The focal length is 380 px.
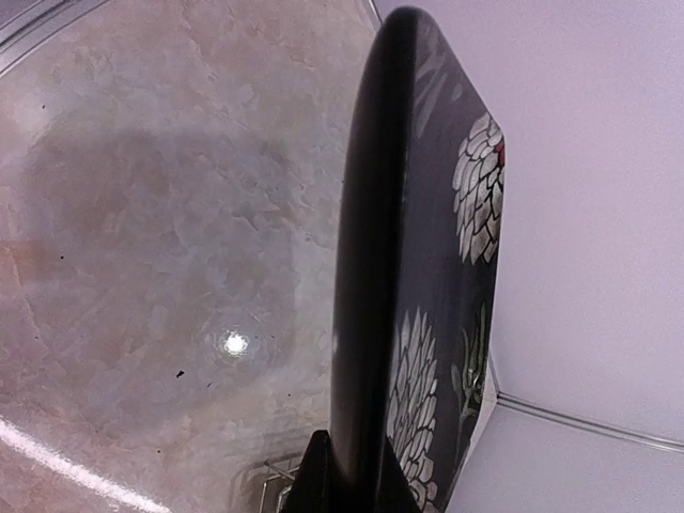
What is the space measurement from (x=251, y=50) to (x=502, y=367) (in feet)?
2.921

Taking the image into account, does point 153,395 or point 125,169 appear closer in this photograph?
point 125,169

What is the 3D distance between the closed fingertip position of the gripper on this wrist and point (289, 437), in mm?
307

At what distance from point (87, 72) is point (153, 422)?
0.255 m

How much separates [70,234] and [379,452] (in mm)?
224

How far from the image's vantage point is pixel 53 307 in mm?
189

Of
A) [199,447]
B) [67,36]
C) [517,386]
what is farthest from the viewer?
[517,386]

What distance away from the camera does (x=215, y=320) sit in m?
0.284

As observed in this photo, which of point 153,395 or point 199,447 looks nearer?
point 153,395

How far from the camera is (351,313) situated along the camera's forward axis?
6.4cm

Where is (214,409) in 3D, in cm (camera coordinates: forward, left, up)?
(29.1, 11.0, -13.0)

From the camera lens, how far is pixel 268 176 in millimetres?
303

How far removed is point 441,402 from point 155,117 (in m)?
0.252

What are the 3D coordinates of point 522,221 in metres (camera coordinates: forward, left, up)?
(0.511, -0.262, 0.052)

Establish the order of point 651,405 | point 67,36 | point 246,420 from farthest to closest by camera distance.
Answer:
1. point 651,405
2. point 246,420
3. point 67,36

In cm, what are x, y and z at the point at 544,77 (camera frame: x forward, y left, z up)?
(33.7, -21.8, 19.4)

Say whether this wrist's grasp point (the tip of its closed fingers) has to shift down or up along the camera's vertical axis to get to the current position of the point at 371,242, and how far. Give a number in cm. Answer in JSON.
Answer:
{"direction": "up", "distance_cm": 5.3}

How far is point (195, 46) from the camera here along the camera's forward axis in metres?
0.232

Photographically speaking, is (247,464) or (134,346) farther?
(247,464)

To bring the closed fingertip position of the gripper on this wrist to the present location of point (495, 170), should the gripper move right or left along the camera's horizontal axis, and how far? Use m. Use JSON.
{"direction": "right", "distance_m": 0.078}

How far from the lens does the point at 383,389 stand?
64 millimetres

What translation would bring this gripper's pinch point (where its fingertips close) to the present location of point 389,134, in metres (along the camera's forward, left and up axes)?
(-0.035, -0.006, 0.071)

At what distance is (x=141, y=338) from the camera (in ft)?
0.781

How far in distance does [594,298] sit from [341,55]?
52.9 cm

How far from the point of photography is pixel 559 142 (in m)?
0.384

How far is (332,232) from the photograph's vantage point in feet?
1.207

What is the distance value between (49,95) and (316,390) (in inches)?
14.00
